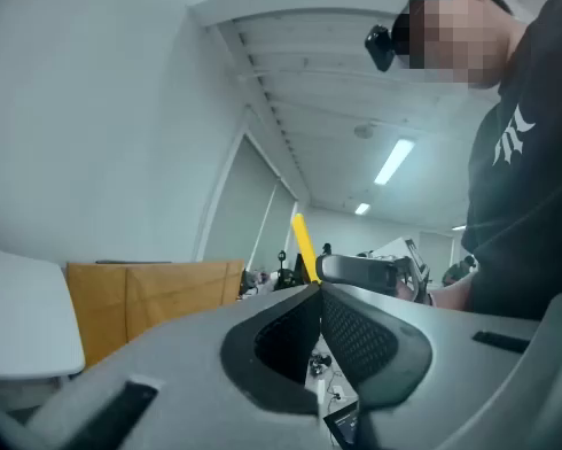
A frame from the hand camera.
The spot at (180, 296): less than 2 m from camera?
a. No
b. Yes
b
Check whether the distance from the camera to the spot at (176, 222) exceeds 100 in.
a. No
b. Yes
a
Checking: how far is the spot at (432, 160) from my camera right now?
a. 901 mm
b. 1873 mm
b
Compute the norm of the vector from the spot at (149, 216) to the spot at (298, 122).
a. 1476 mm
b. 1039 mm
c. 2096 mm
c
